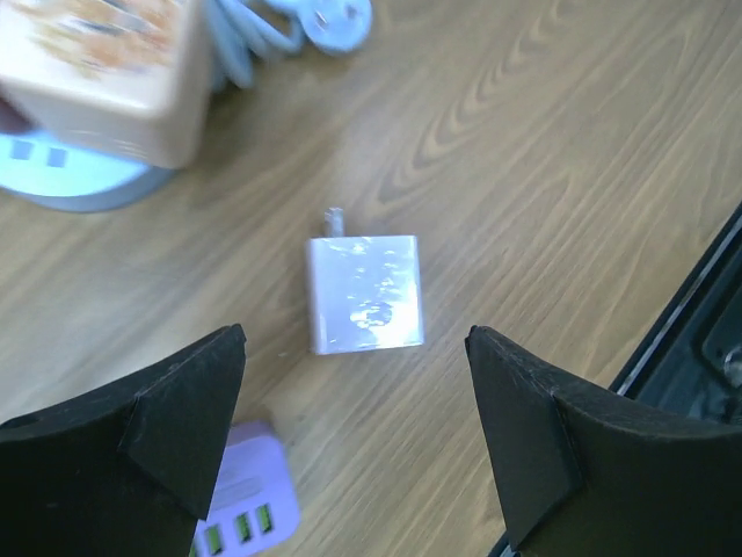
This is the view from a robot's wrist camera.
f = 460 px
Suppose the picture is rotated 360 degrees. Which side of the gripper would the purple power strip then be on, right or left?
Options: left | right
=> left
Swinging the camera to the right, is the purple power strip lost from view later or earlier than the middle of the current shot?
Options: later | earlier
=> earlier
